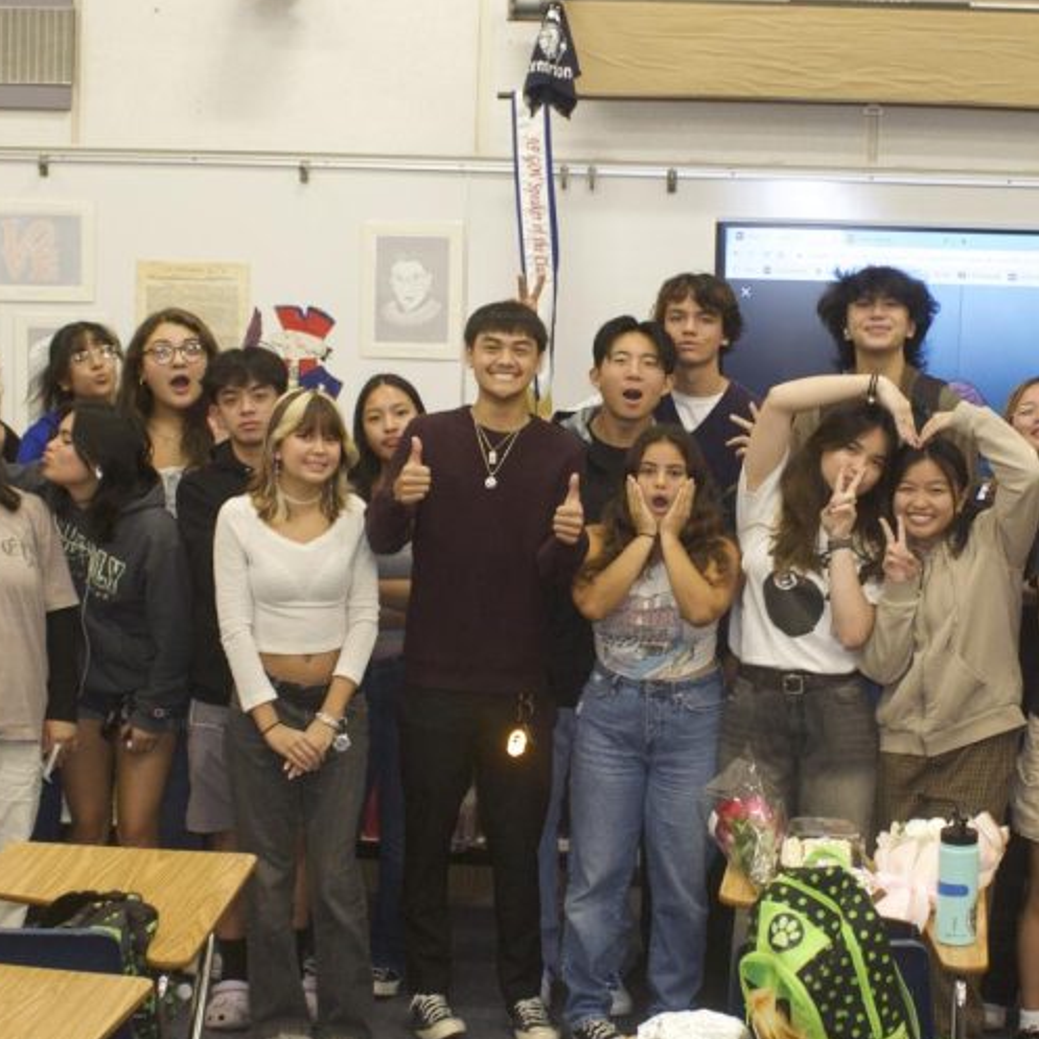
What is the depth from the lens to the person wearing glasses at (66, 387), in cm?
455.5
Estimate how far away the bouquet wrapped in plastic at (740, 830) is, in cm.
321.7
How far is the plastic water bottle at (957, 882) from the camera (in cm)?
305.7
